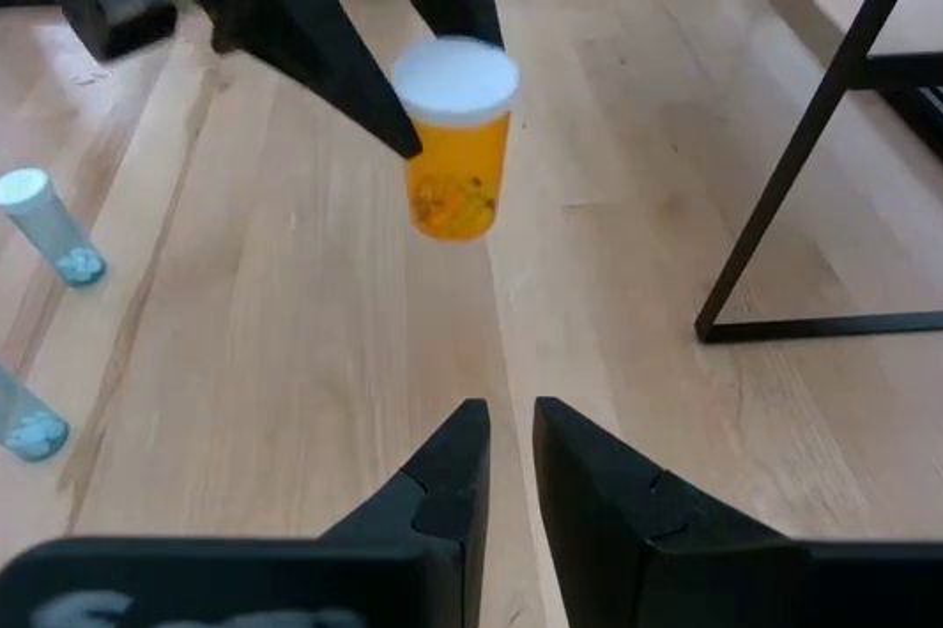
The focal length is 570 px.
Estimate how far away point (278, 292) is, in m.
0.31
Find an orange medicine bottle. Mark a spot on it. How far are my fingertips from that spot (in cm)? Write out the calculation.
Where the fingertips would meet: pixel (508, 419), depth ~ 10.9 cm
Orange medicine bottle: pixel (455, 149), depth ~ 20.2 cm
Forward = object depth - fingertip depth = 20.2 - 10.9 = 9.3 cm
Right of the fingertips ~ -1.0 cm
Down from the fingertips ~ -7.9 cm
Straight-line distance = sqrt(forward**2 + right**2 + down**2) = sqrt(9.3**2 + (-1.0)**2 + (-7.9)**2) = 12.2 cm
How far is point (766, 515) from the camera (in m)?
0.23
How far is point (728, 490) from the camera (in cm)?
24.1
